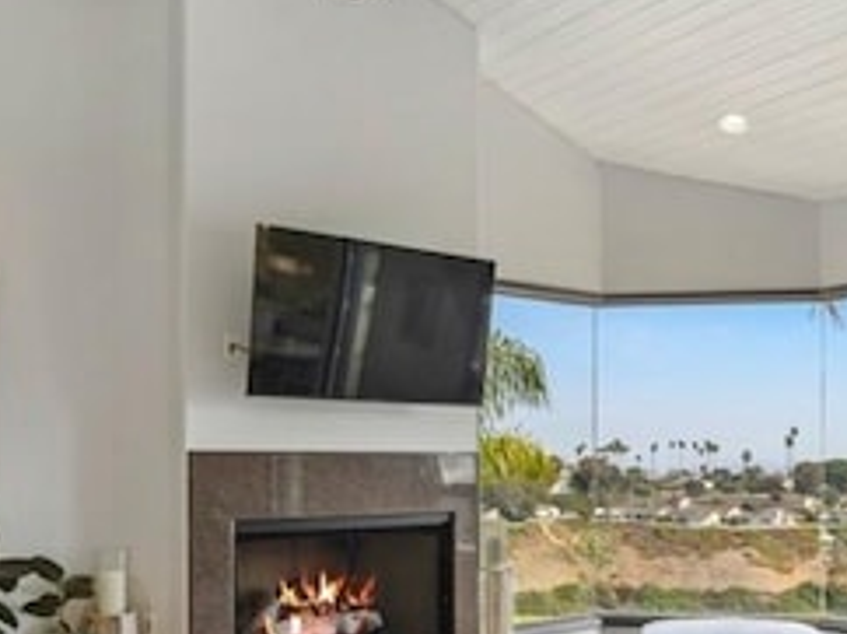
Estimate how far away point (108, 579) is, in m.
3.75
